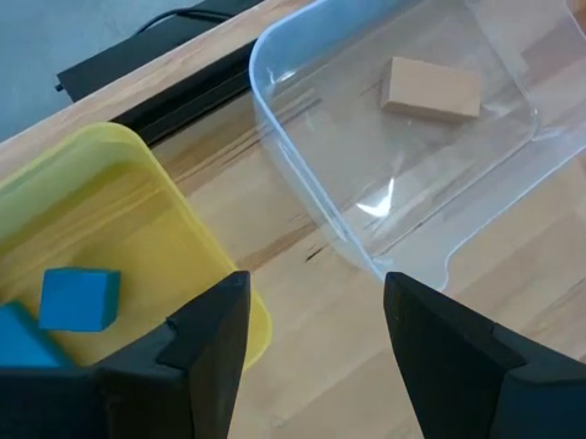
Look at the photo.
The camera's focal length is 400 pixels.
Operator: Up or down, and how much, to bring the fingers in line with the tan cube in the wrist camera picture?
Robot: Target offset 49 mm up.
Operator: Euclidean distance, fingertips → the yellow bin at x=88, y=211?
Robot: Close to 173 mm.
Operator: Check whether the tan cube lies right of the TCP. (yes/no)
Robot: Yes.
